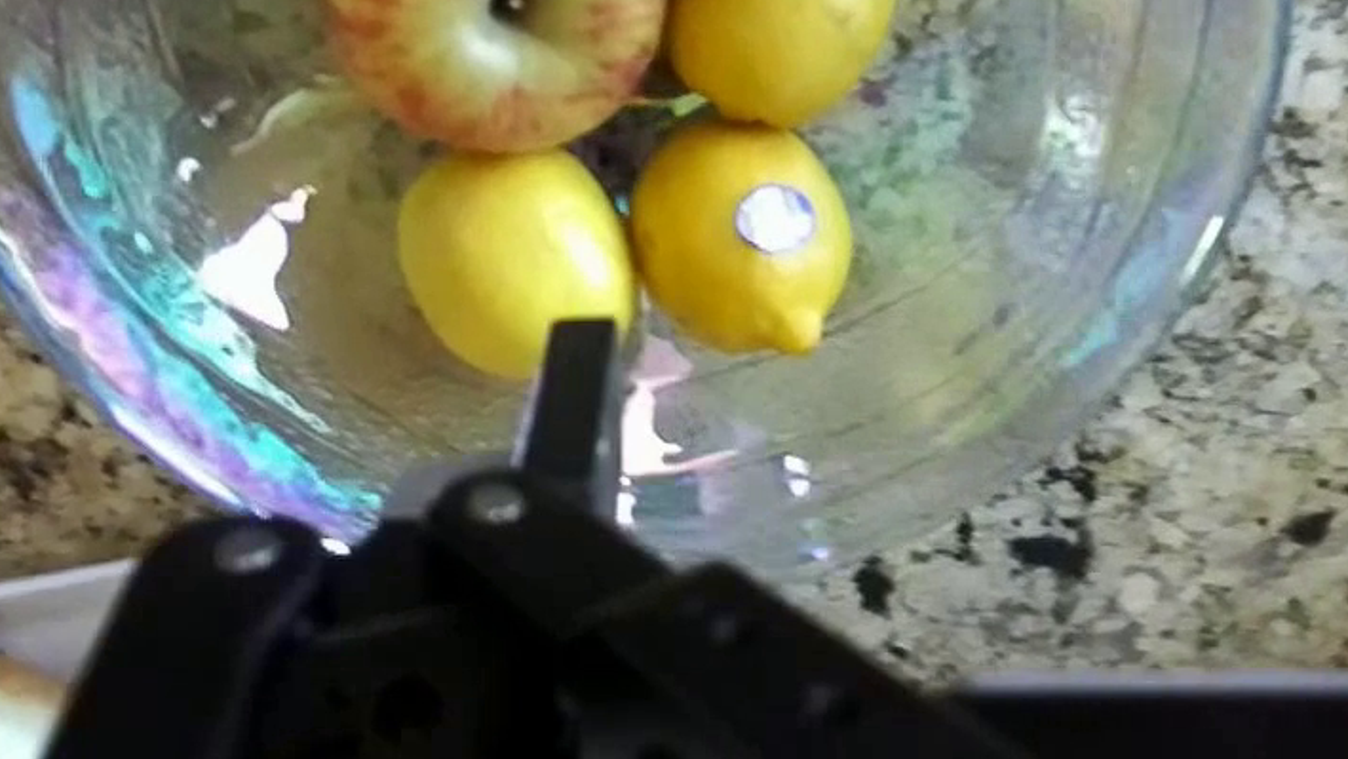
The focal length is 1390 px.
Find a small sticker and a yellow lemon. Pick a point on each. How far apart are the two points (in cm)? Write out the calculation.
Small sticker: pixel (774, 212), depth ~ 35.5 cm
Yellow lemon: pixel (512, 234), depth ~ 34.9 cm
Offset across the image ~ 6.6 cm
Depth offset = 35.5 - 34.9 = 0.6 cm
Straight-line distance = sqrt(offset across the image**2 + depth offset**2) = sqrt(6.6**2 + 0.6**2) = 6.6 cm
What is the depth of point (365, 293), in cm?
42.6
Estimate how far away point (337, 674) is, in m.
0.110
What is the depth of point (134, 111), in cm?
38.9
